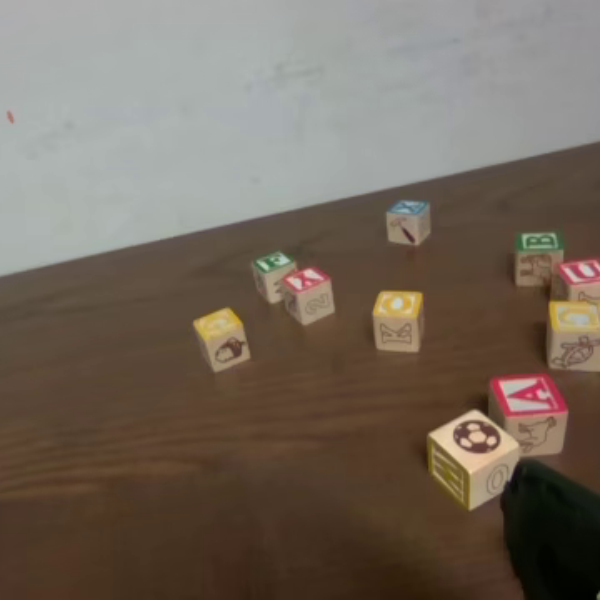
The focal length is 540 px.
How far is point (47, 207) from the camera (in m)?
0.596
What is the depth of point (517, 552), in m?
0.087
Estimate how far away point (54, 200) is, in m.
0.592
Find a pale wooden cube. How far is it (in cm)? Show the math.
Location: (579, 319)
Endpoints: (579, 302), (579, 370)
Apparent span = 370 - 302 = 68 px
Physical span ≈ 4.1 cm
Depth = focal length × physical span / apparent span = 540 × 4.1 / 68 = 32.6 cm
